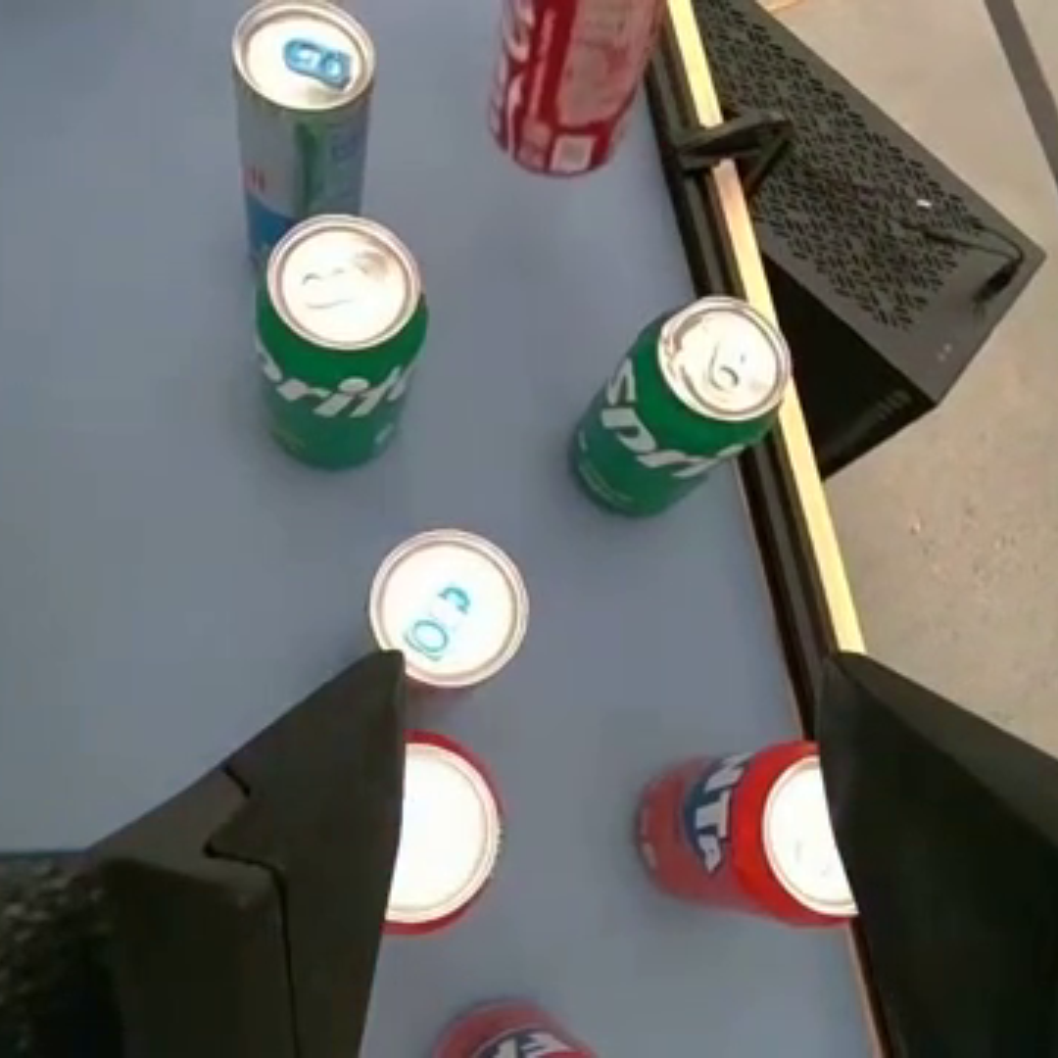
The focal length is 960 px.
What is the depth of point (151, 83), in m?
0.484
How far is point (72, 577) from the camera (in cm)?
40.9
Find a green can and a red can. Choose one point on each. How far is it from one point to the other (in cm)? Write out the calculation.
Green can: at (686, 401), depth ≈ 36.1 cm
Red can: at (739, 850), depth ≈ 32.8 cm
Gap across the image ≈ 16.0 cm
Depth gap = 36.1 − 32.8 = 3.3 cm
Straight-line distance = √(gap across the image² + depth gap²) = √(16.0² + 3.3²) = 16.3 cm
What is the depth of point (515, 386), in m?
0.484
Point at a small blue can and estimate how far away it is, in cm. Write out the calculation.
Position in the image: (301, 42)
Edge pixels: (239, 136), (365, 127)
Apparent size = √((365 − 239)² + (136 − 127)²) = 126 px
True size ≈ 5.1 cm
Distance from the camera = focal length × true size ÷ apparent size = 960 × 5.1 ÷ 126 = 38.9 cm
